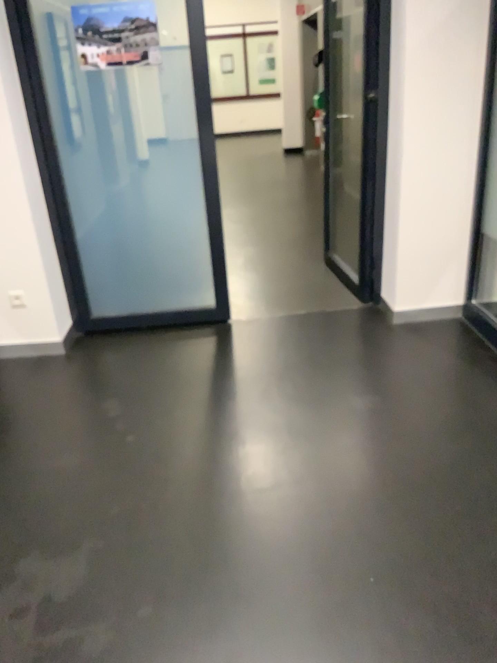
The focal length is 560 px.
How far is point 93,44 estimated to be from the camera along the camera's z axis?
281 centimetres

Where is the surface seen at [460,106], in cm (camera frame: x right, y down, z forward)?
(106, -108, 277)

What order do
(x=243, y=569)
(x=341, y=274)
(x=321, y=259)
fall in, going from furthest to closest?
(x=321, y=259)
(x=341, y=274)
(x=243, y=569)

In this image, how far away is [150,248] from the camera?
3.31m

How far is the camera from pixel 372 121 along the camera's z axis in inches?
122

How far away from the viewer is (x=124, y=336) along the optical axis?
3.32 m

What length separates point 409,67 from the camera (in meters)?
2.74

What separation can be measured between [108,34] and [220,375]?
5.90 feet

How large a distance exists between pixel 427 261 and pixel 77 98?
2.07 metres

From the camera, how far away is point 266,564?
1.71m

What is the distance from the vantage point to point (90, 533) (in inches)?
74.1

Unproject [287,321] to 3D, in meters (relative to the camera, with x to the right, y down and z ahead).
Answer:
(0.24, -0.02, 3.37)

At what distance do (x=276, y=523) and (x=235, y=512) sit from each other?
0.50ft

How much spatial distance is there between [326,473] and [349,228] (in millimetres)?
2347

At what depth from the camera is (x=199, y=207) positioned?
3.19m

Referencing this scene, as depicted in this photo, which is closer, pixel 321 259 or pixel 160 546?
pixel 160 546

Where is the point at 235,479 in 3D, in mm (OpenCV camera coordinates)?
(-44, 577, 2086)

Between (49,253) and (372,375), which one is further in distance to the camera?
(49,253)

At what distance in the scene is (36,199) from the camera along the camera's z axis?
2.90 meters

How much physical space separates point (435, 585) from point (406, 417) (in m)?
0.85

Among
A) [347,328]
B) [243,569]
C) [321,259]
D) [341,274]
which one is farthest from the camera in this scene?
[321,259]

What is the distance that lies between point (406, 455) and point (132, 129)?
2.15 meters

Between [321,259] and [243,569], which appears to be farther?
[321,259]
